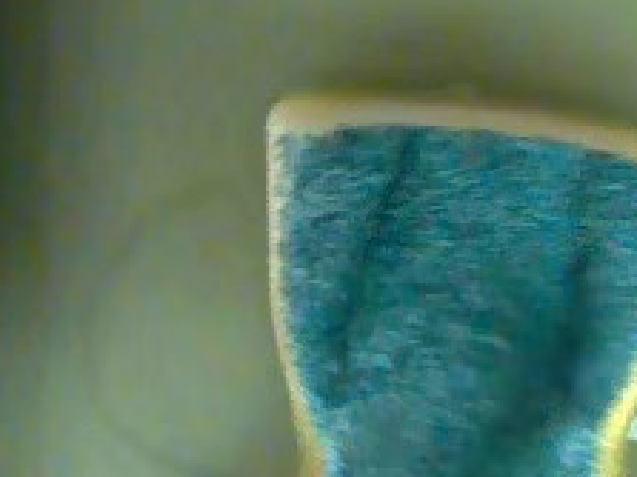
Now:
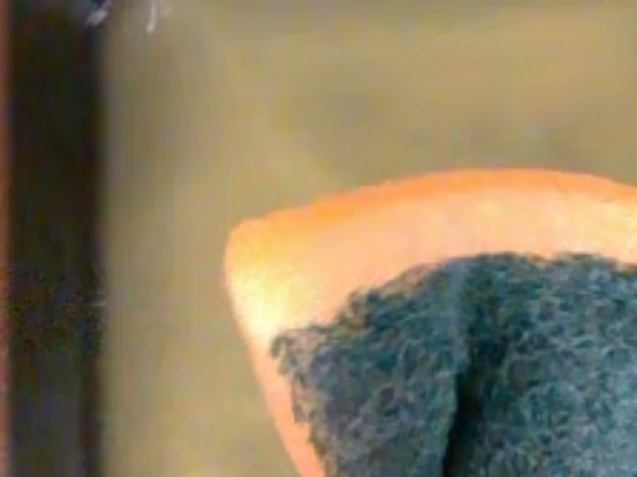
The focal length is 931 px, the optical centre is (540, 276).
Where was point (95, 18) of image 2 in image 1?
out of view
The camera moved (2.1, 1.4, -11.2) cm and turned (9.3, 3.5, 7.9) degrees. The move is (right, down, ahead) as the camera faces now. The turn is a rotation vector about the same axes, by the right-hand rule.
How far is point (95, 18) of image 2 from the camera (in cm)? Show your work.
Same point in image 1: out of view, so can't triangulate
Estimated depth ≈ 23.4 cm
